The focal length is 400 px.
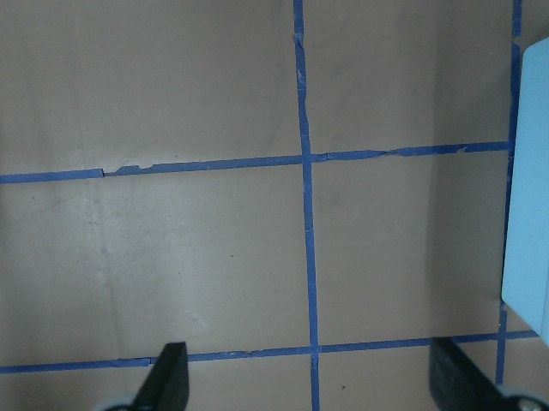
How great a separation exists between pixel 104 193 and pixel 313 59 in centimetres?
28.0

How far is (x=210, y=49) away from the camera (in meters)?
0.429

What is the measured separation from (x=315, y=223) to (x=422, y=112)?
17.4cm

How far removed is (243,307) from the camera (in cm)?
48.8

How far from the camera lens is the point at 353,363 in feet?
1.658

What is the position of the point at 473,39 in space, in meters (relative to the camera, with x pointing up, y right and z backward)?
(0.181, 0.214, -0.432)

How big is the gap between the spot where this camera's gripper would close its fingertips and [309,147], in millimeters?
318

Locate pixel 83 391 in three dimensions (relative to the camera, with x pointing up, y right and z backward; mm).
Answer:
(-238, -246, -507)

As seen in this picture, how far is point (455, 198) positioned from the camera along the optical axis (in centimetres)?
46.6

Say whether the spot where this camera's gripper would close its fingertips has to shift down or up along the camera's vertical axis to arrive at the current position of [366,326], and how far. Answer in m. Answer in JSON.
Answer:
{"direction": "down", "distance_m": 0.093}

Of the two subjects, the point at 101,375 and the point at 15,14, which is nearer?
the point at 15,14

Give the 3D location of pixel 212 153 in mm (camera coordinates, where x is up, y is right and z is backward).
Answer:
(59, -72, -451)

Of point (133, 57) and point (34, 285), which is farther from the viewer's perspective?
point (34, 285)

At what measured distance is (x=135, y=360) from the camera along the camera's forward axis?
500 millimetres

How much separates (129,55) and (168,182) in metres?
0.143

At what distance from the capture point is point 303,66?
434 millimetres

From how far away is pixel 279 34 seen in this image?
0.427 metres

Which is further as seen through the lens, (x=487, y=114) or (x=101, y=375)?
(x=101, y=375)

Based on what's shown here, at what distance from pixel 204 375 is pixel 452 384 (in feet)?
1.434

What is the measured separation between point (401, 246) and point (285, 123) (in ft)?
0.657

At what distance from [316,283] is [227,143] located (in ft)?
0.649

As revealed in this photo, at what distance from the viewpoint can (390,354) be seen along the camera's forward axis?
19.84 inches

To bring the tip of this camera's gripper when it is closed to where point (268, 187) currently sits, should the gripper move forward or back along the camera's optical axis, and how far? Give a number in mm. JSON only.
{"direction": "forward", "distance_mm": 300}

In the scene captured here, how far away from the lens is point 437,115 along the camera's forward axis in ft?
1.467

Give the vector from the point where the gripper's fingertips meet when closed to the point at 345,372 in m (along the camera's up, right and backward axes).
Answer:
(-0.155, 0.076, -0.347)
